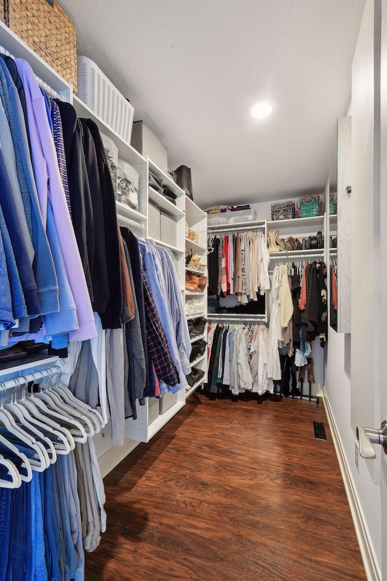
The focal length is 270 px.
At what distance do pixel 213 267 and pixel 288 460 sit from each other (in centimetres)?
214

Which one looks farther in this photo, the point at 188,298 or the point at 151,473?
the point at 188,298

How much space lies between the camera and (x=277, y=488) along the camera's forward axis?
1.72m

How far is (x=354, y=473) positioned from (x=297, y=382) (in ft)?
5.93

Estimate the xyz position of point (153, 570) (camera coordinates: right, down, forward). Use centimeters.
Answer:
(-18, 127, 121)

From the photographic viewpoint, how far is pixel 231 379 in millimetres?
3180

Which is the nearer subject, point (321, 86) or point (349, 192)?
point (349, 192)

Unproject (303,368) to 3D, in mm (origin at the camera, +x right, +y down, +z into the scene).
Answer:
(1377, 977, 3320)

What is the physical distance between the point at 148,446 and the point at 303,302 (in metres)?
2.17

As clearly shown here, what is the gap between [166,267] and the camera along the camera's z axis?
1.84 meters

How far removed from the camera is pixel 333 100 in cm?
178

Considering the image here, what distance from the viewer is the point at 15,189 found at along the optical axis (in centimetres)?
72

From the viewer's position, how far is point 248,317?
11.2 ft

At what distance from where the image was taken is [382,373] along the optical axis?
57cm

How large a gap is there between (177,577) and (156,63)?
2581 mm

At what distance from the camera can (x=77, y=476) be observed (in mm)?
1089

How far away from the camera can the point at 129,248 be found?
1.42 metres

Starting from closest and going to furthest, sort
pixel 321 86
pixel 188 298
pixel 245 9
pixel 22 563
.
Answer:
1. pixel 22 563
2. pixel 245 9
3. pixel 321 86
4. pixel 188 298

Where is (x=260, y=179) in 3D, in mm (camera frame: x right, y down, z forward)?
(751, -1248, 2992)

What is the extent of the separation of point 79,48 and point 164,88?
498 millimetres

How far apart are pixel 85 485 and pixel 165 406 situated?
1.11m

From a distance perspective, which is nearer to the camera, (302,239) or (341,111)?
(341,111)

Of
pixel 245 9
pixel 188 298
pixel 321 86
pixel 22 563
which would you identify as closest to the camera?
pixel 22 563
